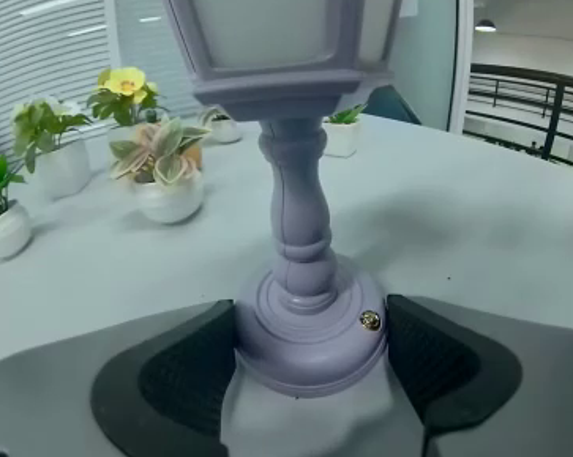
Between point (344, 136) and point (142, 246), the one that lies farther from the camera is point (344, 136).
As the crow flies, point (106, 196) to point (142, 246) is 15.2 centimeters.
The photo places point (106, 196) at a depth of 26.9 centimeters.
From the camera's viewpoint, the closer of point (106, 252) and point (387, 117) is point (106, 252).
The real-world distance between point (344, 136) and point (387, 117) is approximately 71.6 centimeters.
